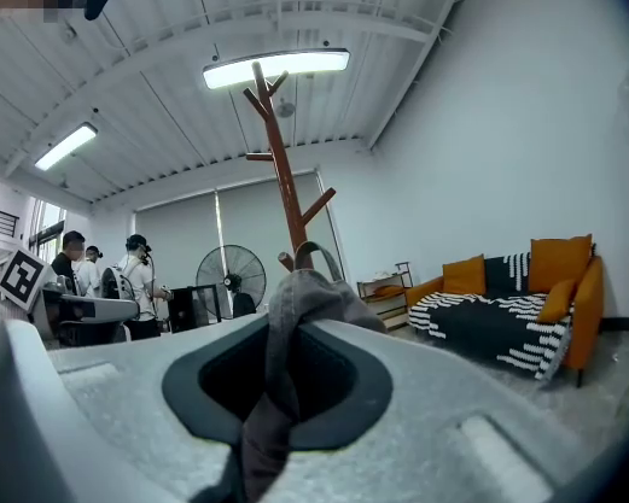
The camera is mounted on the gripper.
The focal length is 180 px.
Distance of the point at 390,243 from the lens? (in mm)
2652 mm
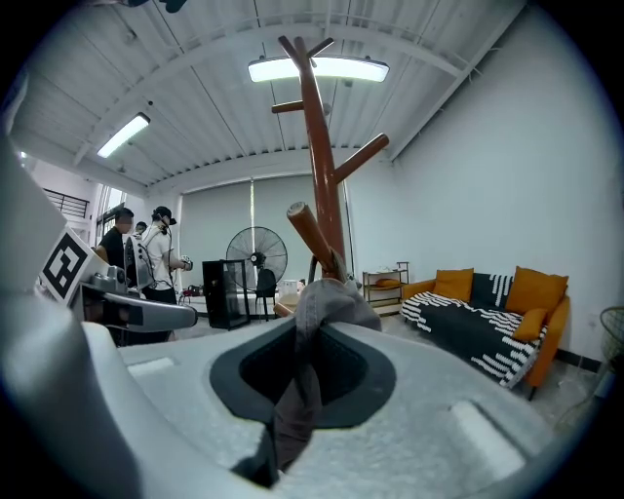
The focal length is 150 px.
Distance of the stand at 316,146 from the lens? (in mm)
184 mm
